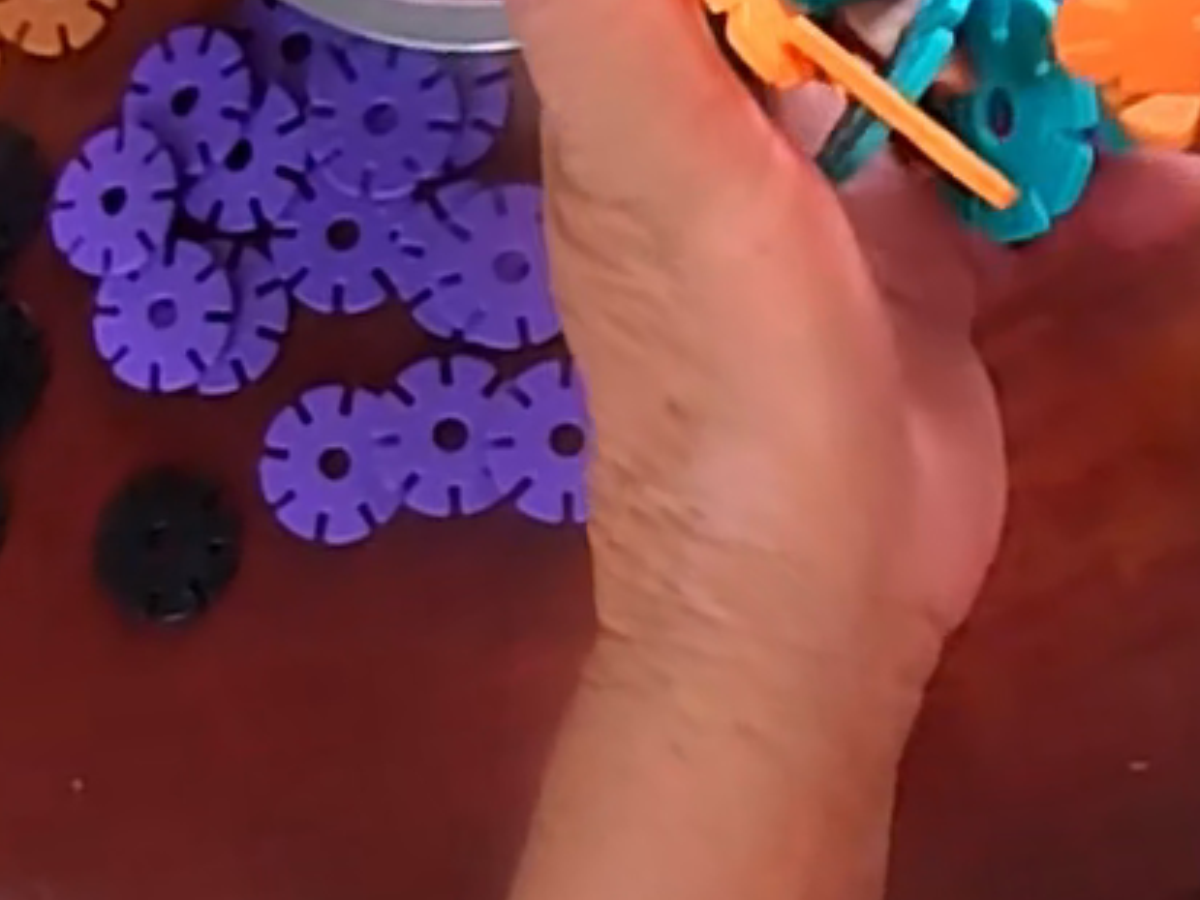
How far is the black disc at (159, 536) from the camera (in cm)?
34.5
